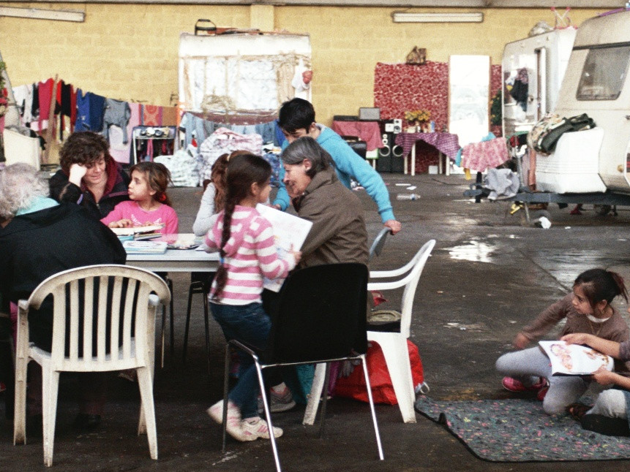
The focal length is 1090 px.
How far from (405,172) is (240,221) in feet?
59.3

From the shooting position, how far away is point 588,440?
4455mm

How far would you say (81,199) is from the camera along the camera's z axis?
4825 mm

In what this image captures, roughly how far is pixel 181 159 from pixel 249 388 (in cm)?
1436

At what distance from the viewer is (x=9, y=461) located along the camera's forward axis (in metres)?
4.24

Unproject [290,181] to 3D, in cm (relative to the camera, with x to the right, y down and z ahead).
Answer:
(-11, -24, 488)

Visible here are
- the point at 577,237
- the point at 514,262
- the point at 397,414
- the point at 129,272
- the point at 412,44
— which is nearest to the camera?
the point at 129,272

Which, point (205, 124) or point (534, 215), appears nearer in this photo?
point (534, 215)

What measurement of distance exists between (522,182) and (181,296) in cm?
720

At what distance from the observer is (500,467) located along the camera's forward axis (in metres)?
4.17

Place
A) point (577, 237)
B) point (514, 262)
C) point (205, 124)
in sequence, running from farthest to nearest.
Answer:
point (205, 124)
point (577, 237)
point (514, 262)

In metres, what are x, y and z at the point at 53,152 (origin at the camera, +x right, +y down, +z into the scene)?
(-5.06, -1.61, 21.10)

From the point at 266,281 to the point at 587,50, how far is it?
9.88 metres

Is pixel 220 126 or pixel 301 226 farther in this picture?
pixel 220 126

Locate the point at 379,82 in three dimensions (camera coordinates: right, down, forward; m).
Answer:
(1.34, -3.19, 22.65)

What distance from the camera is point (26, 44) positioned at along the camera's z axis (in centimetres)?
2252

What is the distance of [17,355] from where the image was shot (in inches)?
169

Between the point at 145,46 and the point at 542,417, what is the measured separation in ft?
62.4

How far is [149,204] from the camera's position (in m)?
6.21

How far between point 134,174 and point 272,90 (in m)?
13.2

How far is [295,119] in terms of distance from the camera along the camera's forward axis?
18.5 ft

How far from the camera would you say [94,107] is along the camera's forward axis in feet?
67.7

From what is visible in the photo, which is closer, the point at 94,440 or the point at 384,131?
the point at 94,440
